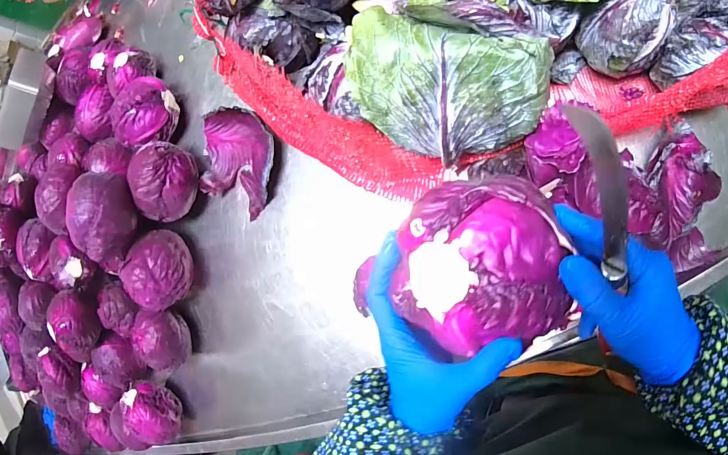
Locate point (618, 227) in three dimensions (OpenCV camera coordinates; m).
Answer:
(0.129, 0.001, 0.177)

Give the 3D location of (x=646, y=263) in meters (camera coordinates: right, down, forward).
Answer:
(0.163, 0.024, 0.193)

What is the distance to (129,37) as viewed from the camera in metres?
0.704

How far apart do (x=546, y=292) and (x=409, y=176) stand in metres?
0.252

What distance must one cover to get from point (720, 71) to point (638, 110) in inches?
4.05

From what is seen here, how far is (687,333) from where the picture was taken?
189 millimetres

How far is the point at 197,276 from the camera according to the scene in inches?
24.78

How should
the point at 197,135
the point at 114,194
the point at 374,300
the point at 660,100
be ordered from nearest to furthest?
the point at 374,300
the point at 660,100
the point at 114,194
the point at 197,135

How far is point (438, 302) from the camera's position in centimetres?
22.1

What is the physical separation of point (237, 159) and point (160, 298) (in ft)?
0.781

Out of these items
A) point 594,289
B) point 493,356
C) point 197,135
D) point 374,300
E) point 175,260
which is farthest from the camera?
point 197,135

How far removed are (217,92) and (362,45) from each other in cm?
34.1

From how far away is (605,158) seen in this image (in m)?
0.149

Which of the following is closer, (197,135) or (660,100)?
(660,100)

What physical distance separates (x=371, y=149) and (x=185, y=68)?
1.426 ft

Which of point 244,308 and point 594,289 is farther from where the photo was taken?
point 244,308

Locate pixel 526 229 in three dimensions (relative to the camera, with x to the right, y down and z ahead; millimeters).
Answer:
(90, 2, 212)

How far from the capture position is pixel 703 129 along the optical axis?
366 mm

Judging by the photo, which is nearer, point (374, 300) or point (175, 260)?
point (374, 300)

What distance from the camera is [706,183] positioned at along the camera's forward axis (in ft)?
1.139

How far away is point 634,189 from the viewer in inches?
14.83

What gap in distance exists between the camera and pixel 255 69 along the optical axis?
42.0cm

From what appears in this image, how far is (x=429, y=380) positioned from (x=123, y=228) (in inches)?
18.31
